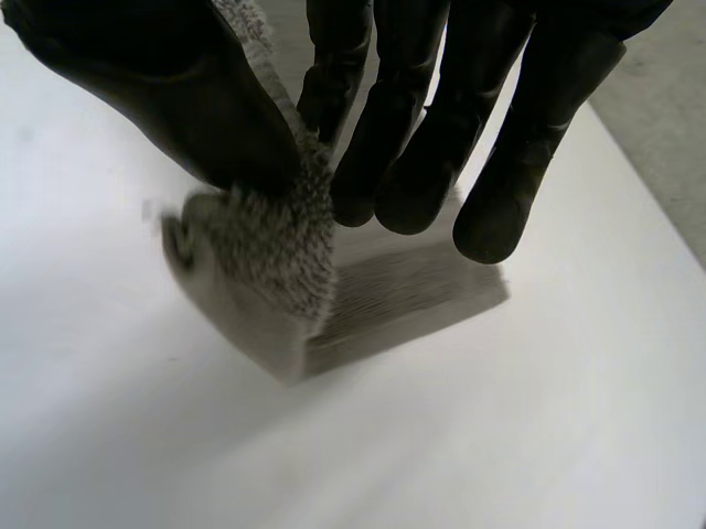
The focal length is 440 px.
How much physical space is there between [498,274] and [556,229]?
0.14 m

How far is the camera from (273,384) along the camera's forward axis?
0.28 meters

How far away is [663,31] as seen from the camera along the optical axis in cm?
56.5

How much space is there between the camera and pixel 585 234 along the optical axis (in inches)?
20.24

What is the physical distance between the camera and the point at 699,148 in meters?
0.57

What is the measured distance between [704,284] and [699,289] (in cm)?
1.7

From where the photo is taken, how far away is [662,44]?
22.39 inches

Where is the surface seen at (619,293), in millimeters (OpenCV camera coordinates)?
(313, 38, 500)

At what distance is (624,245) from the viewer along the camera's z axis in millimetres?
536

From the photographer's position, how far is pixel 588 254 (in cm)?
50.3

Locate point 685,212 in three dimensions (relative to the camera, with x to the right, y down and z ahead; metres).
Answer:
(0.475, -0.069, 0.607)

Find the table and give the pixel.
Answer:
(496,441)

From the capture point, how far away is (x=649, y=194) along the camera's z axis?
612 millimetres

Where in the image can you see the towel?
(276, 265)

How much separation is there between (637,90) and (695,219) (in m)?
0.20

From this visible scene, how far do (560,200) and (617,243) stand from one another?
90 millimetres
